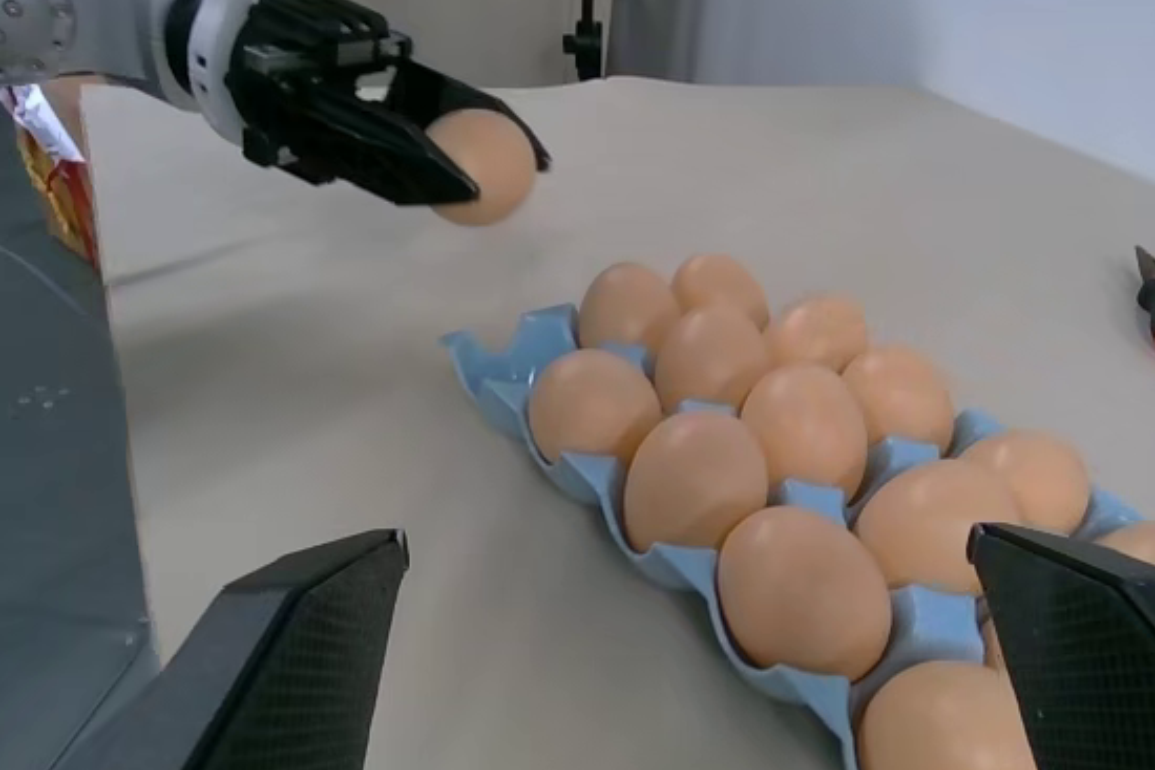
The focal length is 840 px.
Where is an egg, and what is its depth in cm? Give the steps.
Position in the image: (805, 603)
Edges: (716, 578), (888, 602)
Apparent size = √((888 − 716)² + (602 − 578)²) = 174 px
Actual size ≈ 4.6 cm
Depth = focal length × actual size ÷ apparent size = 840 × 4.6 ÷ 174 = 22.2 cm
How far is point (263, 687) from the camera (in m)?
0.065
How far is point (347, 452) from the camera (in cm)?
30.6
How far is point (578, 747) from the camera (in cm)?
21.8
